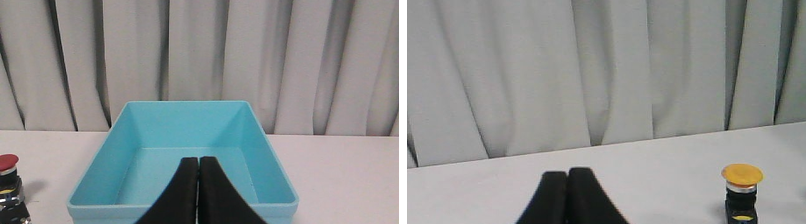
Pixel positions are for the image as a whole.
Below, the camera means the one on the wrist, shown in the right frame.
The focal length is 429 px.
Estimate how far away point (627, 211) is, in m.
0.527
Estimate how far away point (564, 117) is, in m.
0.658
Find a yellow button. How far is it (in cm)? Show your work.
Position in the image: (742, 174)
Edge pixels: (723, 175), (764, 175)
Span in the image = 764 - 723 = 41 px
Actual span ~ 3.9 cm
Depth = focal length * actual span / span in the image = 429 * 3.9 / 41 = 40.8 cm
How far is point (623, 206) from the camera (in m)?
0.539
